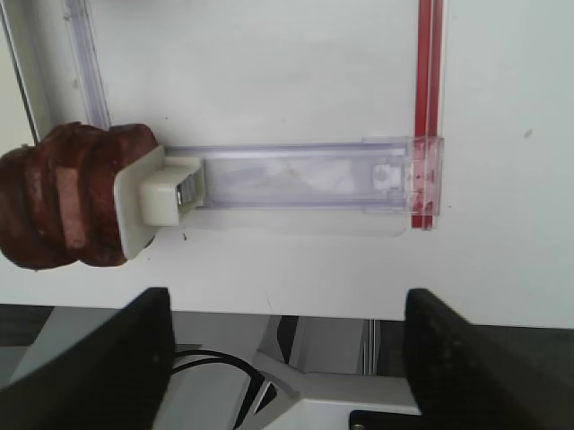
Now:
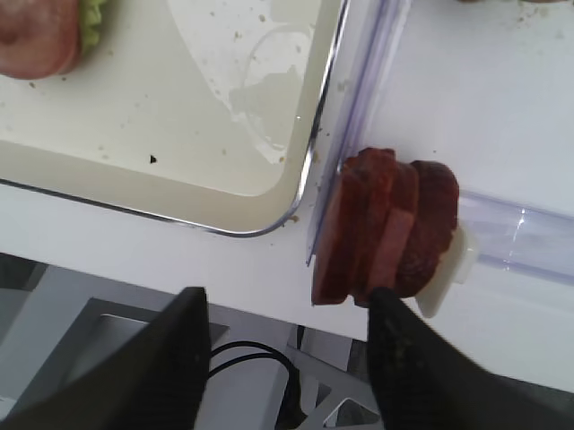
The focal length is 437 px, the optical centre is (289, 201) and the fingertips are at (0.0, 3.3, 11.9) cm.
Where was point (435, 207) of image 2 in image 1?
[106, 158]
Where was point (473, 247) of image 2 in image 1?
[171, 187]
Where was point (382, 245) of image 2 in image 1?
[61, 203]
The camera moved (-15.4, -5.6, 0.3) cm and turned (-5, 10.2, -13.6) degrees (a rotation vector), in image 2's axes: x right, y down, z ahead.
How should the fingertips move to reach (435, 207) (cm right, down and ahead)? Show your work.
Match in image 1: (106, 158)
Lens distortion: small
Without the rotation = (106, 158) rotated by (5, -10.2, 13.6) degrees = (25, 56)
Shift in x = 25 − 435 = -410 px
Pixels from centre = 25 − 289 = -264 px
Depth = (focal length × move right − pixels from centre × move ahead) / shift = (437 × (-15.4) − (-264) × 0.3) / (-410) = (-6729.8 − (-79.2)) / (-410) = -6650.6 / (-410) = 16.2 cm
Right of the camera = (x − centre x) × depth / focal length = (435 − 289) × 16.2 / 437 = 5.4 cm
Down from the camera = (y − centre y) × depth / focal length = (207 − 201) × 16.2 / 437 = 0.2 cm
From the fingertips = (right, down, depth) − fingertips = (5.4, 0.2, 16.2) − (0.0, 3.3, 11.9) = (5.4, -3.1, 4.3) cm
Would the fingertips close on that exact spot? no
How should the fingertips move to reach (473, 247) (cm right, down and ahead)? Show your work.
Match in image 1: (171, 187)
Lens distortion: small
Without the rotation = (171, 187) rotated by (5, -10.2, 13.6) degrees = (93, 107)
Shift in x = 93 − 473 = -380 px
Pixels from centre = 93 − 289 = -196 px
Depth = (focal length × move right − pixels from centre × move ahead) / shift = (437 × (-15.4) − (-196) × 0.3) / (-380) = (-6729.8 − (-58.8)) / (-380) = -6671 / (-380) = 17.6 cm
Right of the camera = (x − centre x) × depth / focal length = (473 − 289) × 17.6 / 437 = 7.4 cm
Down from the camera = (y − centre y) × depth / focal length = (247 − 201) × 17.6 / 437 = 1.9 cm
From the fingertips = (right, down, depth) − fingertips = (7.4, 1.9, 17.6) − (0.0, 3.3, 11.9) = (7.4, -1.4, 5.7) cm
Would the fingertips close on that exact spot? no
